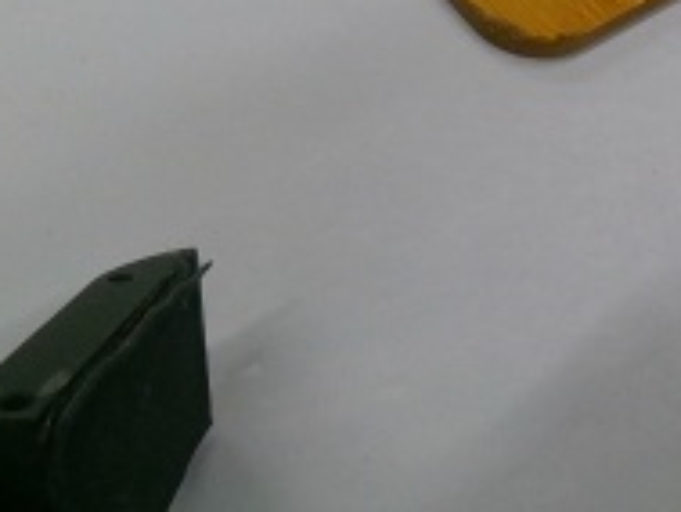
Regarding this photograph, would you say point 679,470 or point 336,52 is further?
point 336,52

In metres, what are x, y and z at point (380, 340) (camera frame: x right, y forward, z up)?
(0.006, 0.110, -0.012)

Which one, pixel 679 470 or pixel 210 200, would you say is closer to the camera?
pixel 679 470

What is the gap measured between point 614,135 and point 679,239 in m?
0.02

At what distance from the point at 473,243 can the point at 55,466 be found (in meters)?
0.07

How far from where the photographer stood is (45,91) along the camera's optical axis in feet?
0.44

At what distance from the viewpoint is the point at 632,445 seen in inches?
3.97

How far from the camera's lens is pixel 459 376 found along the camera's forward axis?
0.351ft

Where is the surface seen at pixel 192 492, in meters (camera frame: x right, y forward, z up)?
(-0.018, 0.103, -0.030)

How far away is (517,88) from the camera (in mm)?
129

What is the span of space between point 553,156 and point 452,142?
0.054 ft

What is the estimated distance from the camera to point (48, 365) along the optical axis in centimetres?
7.0

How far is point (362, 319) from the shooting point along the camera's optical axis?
11.2 cm

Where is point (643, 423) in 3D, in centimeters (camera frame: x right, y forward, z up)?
(4.1, 10.2, -2.3)

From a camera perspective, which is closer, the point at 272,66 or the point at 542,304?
the point at 542,304

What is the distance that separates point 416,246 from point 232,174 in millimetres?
31

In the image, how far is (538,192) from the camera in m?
0.12

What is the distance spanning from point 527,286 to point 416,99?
0.124 ft

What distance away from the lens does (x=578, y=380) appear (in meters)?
0.10

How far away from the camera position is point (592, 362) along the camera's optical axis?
10.7cm

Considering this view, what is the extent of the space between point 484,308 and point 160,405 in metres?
0.05
